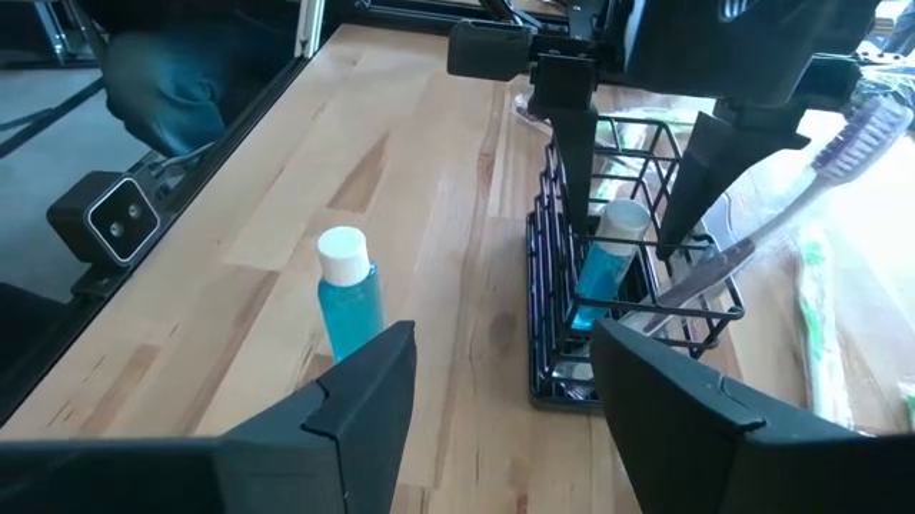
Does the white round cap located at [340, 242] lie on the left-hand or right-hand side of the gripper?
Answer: Left
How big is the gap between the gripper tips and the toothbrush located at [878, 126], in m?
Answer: About 0.163 m
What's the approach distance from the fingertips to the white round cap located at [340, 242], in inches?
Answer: About 4.3 in
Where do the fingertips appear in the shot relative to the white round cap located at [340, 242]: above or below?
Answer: Below
